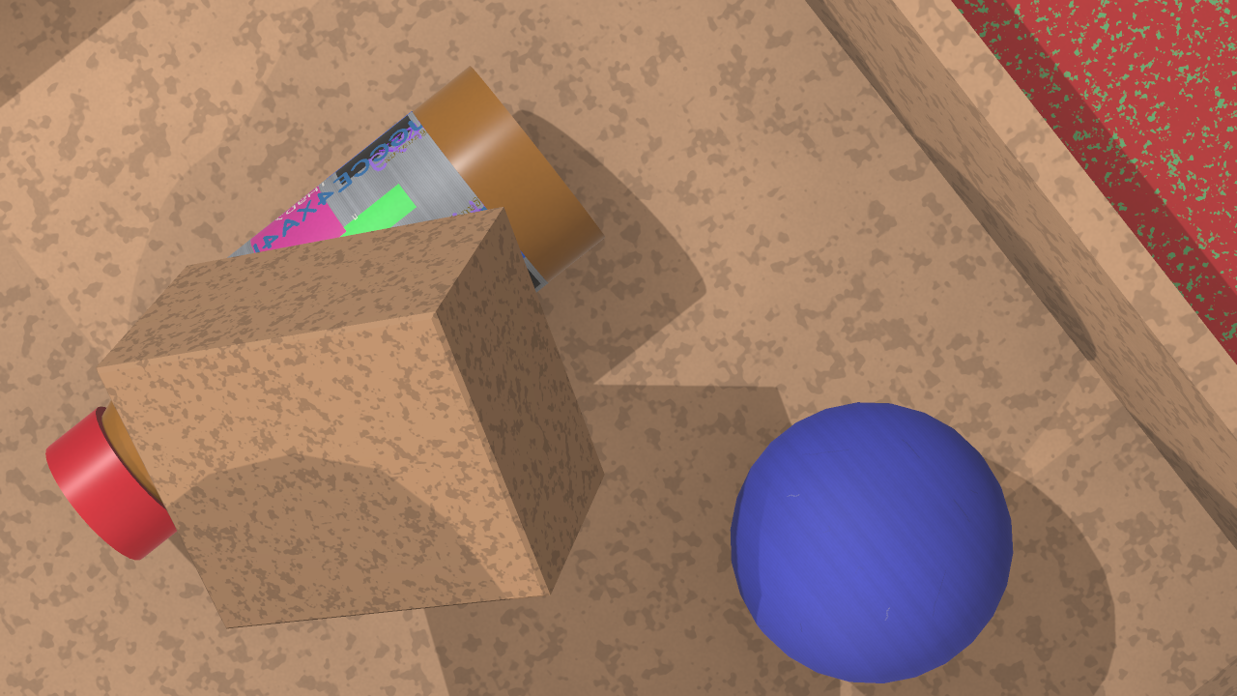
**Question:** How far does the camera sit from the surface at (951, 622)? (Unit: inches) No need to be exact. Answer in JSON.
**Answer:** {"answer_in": 15}

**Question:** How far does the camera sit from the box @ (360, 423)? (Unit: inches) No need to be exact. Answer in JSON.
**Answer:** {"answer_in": 13}

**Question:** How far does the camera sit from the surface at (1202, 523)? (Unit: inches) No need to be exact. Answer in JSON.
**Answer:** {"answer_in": 17}

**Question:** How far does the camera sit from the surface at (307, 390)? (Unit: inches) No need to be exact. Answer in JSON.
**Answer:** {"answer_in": 13}

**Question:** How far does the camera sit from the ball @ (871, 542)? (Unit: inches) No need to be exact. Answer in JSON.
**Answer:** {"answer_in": 14}

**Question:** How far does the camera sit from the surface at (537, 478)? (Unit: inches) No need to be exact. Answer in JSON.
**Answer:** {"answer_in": 13}

